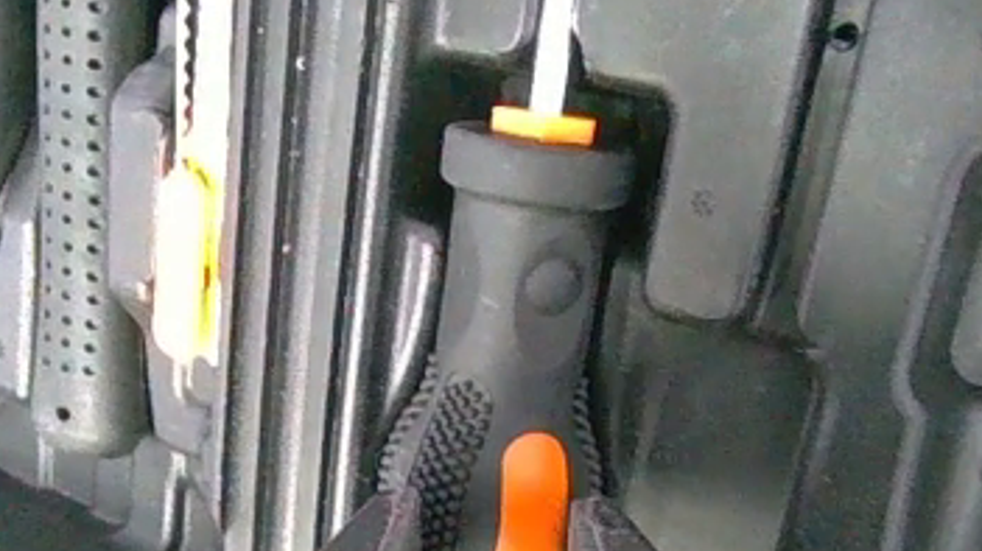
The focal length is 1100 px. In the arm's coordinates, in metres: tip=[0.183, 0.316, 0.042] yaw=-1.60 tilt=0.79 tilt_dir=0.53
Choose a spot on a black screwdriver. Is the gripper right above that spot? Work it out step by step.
Black screwdriver: pixel (496, 446)
Where the gripper would land: (492, 518)
Error right in the picture: about 0.003 m
Error up in the picture: about 0.011 m
Picture right, in the arm's axes = (cos(yaw), sin(yaw)) = (cos(-1.60), sin(-1.60)) = (-0.029, -1.000)
Picture up, in the arm's axes = (-sin(yaw), cos(yaw)) = (1.000, -0.029)
Move = error right * picture right + error up * picture up = 0.003 * (-0.029, -1.000) + 0.011 * (1.000, -0.029) = (0.011, -0.003) m
Goal = tip + move = (0.183, 0.316) + (0.011, -0.003) = (0.194, 0.313) m
Distance to move = sqrt(0.011^2 + (-0.003)^2) = 0.011 m
Lined up (within 0.02 m)? 0.011 < 0.02, so yes
